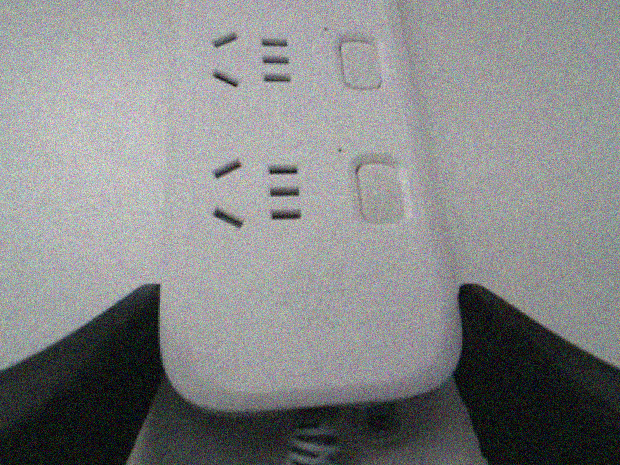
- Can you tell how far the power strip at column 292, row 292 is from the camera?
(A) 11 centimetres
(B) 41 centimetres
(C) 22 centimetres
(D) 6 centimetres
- A
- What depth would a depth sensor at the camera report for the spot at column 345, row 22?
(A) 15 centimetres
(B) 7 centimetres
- A
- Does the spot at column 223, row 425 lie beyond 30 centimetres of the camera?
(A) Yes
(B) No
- B
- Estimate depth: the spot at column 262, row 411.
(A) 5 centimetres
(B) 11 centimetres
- B
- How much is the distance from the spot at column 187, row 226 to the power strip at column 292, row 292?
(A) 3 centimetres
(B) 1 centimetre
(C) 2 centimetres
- A
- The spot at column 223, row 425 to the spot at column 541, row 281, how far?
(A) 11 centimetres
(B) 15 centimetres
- A
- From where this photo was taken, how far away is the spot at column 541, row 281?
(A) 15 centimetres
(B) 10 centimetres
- A
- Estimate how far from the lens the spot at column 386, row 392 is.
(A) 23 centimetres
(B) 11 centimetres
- B
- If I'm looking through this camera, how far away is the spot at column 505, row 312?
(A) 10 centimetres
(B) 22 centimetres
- A
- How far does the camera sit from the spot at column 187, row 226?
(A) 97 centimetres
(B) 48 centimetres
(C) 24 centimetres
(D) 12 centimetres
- D
